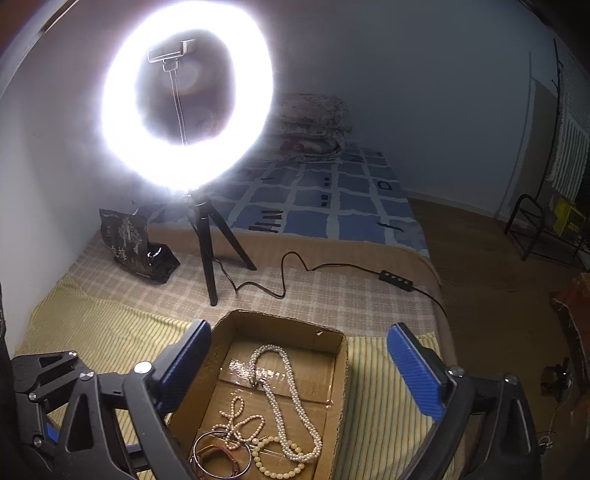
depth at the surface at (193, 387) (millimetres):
223
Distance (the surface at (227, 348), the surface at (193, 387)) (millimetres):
88
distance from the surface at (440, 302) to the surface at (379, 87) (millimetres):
1351
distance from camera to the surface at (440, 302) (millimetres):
389
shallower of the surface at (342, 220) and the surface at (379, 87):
surface at (342, 220)
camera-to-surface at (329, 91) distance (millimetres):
1140
